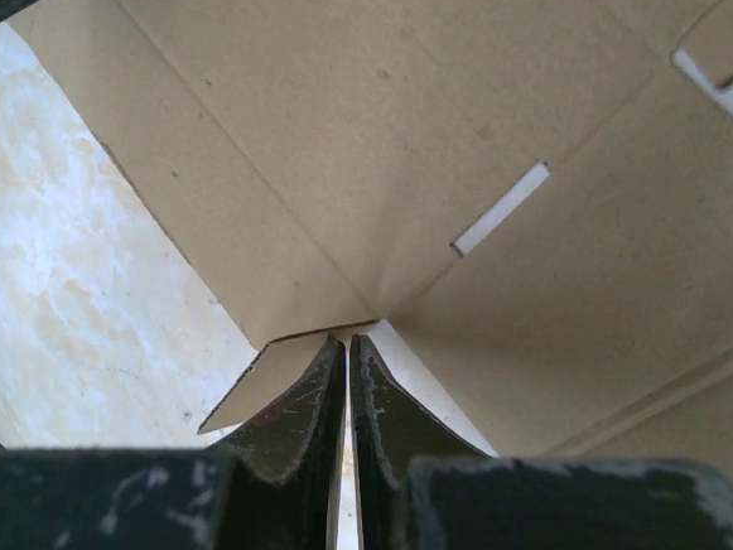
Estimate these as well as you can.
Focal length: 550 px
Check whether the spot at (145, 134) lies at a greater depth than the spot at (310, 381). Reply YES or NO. YES
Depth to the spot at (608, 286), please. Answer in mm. The depth is 120 mm.
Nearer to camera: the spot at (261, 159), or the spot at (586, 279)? It's the spot at (586, 279).
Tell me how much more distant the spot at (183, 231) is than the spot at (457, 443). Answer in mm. That's about 115 mm.
